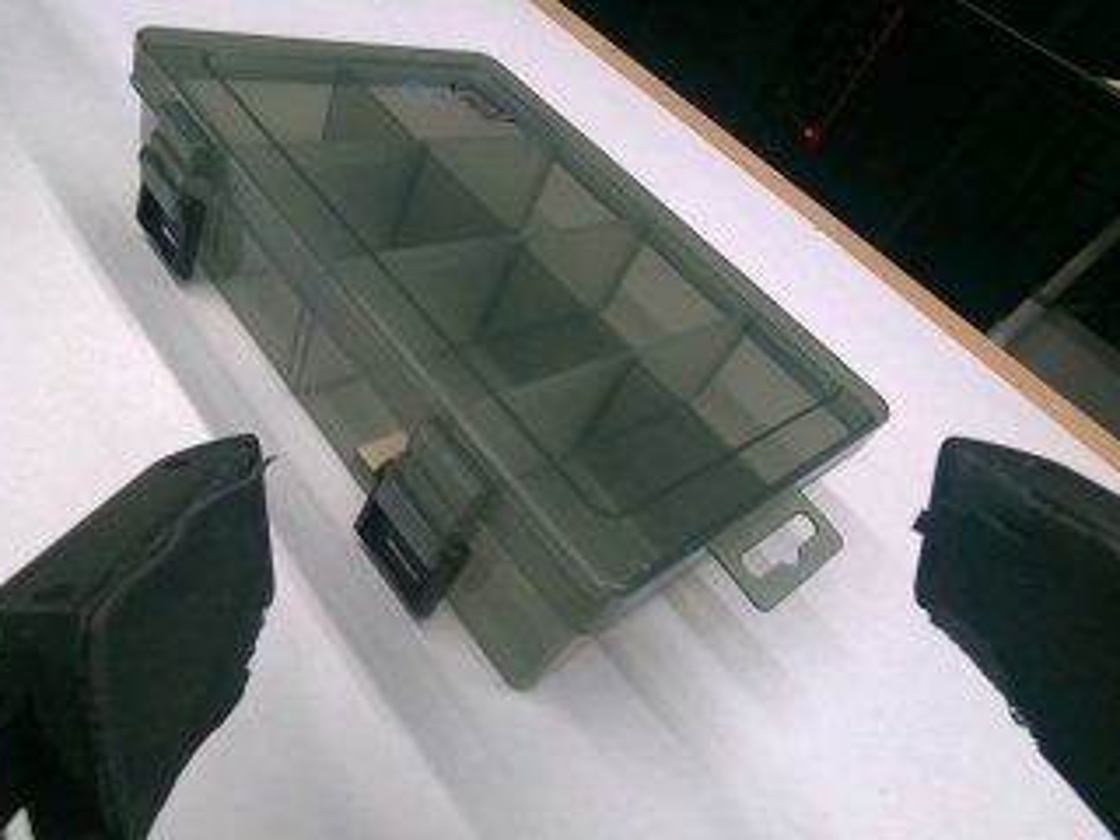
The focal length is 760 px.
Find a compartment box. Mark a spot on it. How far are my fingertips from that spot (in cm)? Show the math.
Where the fingertips would meet: at (586, 464), depth ≈ 11.2 cm
Compartment box: at (582, 411), depth ≈ 20.0 cm
Forward = object depth - fingertip depth = 20.0 - 11.2 = 8.8 cm
Right of the fingertips ≈ 0.6 cm
Down from the fingertips ≈ -0.9 cm
Distance = √(forward² + right² + down²) = √(8.8² + 0.6² + (-0.9)²) = 8.9 cm
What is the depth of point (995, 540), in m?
0.081
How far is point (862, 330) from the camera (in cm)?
36.2
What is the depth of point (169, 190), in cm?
19.4
